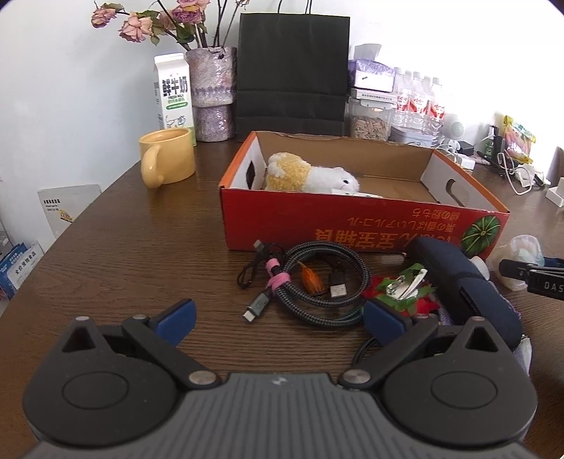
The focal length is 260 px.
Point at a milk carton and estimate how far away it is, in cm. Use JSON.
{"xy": [173, 94], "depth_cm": 49.0}
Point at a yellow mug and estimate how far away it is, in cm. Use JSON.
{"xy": [167, 150], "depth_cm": 37.5}
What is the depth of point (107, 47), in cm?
51.6
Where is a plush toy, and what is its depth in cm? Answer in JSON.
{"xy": [288, 172], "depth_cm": 31.2}
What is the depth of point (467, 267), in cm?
19.0
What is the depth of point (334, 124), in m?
0.576
